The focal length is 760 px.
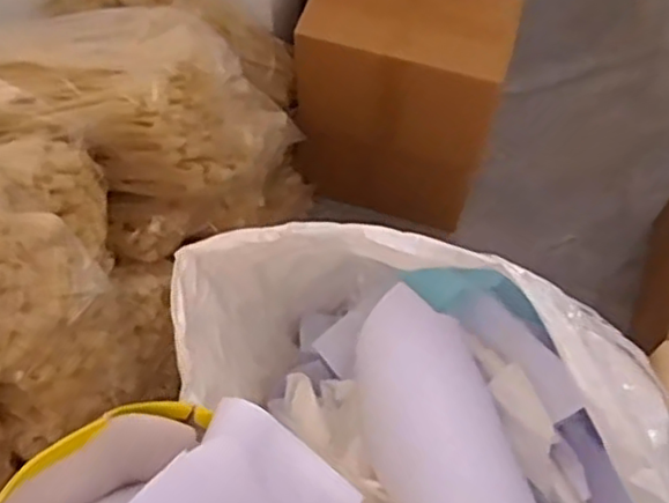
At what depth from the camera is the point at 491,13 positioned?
3.850 feet

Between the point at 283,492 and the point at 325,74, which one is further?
the point at 325,74

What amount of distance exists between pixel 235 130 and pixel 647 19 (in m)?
1.15

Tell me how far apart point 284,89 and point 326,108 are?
3.01 inches

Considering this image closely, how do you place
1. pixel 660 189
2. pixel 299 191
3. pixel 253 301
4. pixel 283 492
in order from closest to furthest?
pixel 283 492 < pixel 253 301 < pixel 299 191 < pixel 660 189

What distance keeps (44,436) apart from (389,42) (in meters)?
0.73

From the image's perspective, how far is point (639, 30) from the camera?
166.1 cm

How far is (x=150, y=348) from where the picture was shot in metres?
1.01

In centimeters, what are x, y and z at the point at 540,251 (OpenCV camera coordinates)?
(38.7, 0.0, 142.8)

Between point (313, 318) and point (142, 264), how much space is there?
0.26m

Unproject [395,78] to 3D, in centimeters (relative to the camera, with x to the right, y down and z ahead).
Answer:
(9.6, -27.3, 118.8)

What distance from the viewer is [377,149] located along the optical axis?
1.34m

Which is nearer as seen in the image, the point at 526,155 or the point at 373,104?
the point at 373,104

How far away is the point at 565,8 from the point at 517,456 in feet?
4.78

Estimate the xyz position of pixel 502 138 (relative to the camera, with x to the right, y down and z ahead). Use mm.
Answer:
(378, -256, 1706)

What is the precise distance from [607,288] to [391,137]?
1.667 ft

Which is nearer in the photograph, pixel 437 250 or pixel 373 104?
pixel 437 250

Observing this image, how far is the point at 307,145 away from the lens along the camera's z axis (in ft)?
4.46

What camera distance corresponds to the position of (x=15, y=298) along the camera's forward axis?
2.348ft

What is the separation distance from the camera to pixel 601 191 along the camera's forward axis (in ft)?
5.67

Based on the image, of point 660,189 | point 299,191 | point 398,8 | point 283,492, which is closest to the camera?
point 283,492

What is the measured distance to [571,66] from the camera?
1.69 metres

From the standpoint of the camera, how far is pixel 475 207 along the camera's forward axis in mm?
1424
